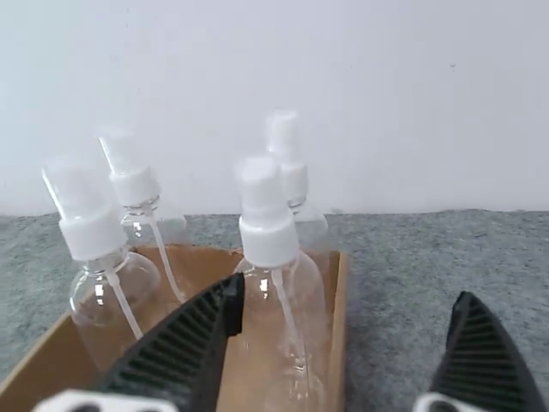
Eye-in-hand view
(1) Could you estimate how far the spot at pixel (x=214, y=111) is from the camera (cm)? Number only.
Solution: 34.9
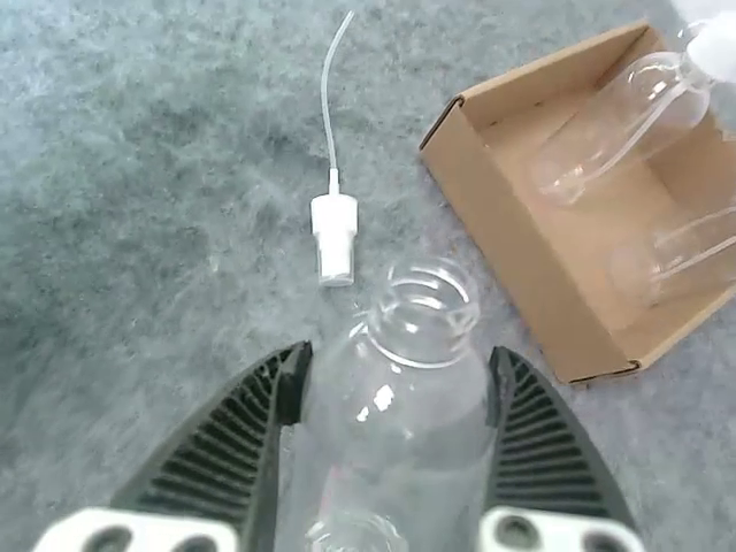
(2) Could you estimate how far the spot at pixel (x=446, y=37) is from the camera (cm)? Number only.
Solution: 34.6
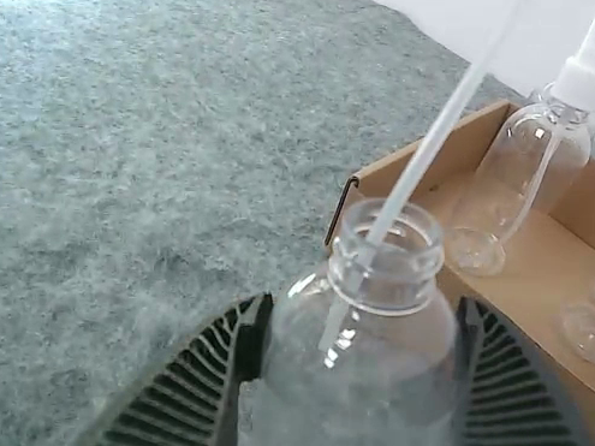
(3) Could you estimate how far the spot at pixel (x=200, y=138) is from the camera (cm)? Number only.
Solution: 31.7
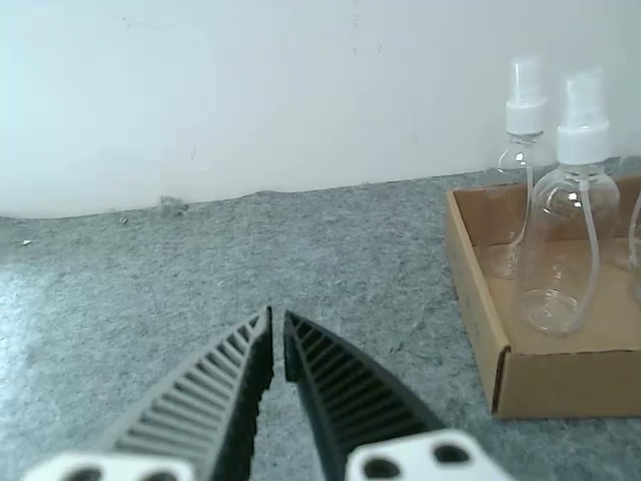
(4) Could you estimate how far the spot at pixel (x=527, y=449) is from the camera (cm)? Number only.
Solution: 27.3
